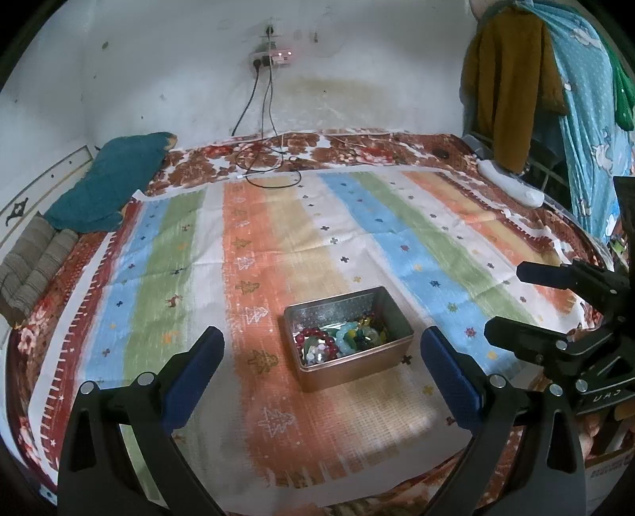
the striped cloth @ <278, 222> depth estimate (millimeters): 558
viewer distance to the metal tin @ <390, 359> (millimeters): 278
camera depth of the surface at <418, 112> (millimeters): 1078
camera-to-surface at <454, 191> distance (millimeters): 799
the surface at <438, 231> distance to camera (millimeters): 565
line length the metal tin @ <390, 359> to the surface at <194, 72> (millimeters): 1205
sensor-to-surface at <137, 317> distance (millimeters): 325
